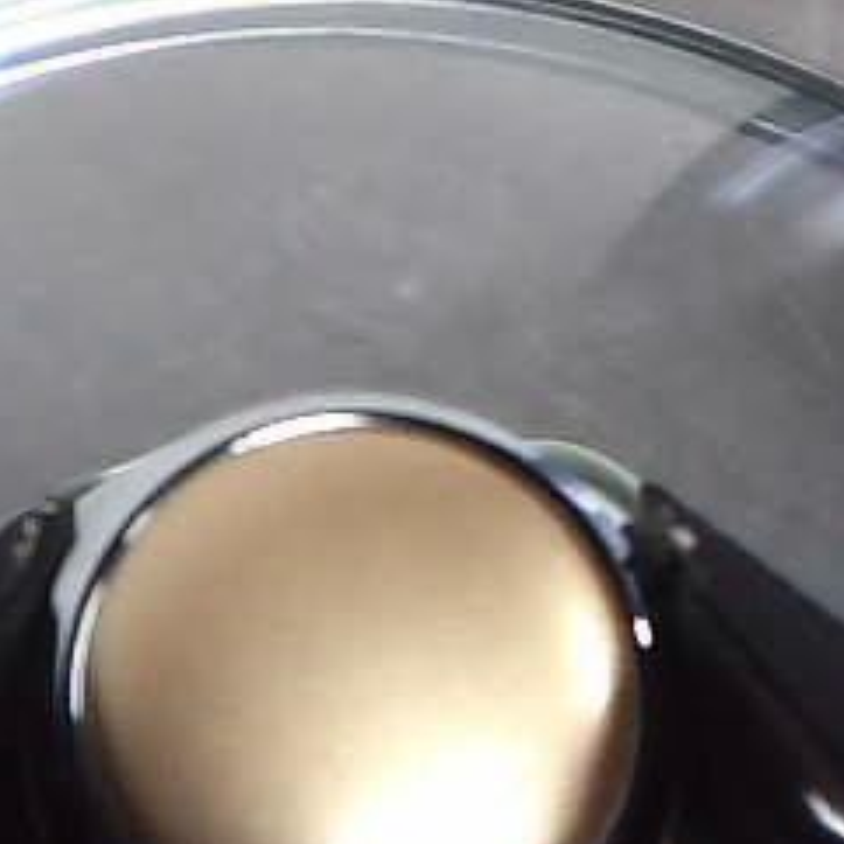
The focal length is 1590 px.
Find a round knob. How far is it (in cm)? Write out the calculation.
Location: (362, 660)
Opposite edges: (78, 702), (635, 702)
Span in the image = 635 − 78 = 557 px
Physical span ≈ 3.6 cm
Depth = focal length × physical span ÷ span in the image = 1590 × 3.6 ÷ 557 = 10.3 cm
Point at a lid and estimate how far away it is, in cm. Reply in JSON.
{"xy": [26, 246], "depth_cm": 19.3}
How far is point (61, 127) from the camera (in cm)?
19.8
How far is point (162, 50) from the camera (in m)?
0.202
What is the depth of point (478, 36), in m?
0.204
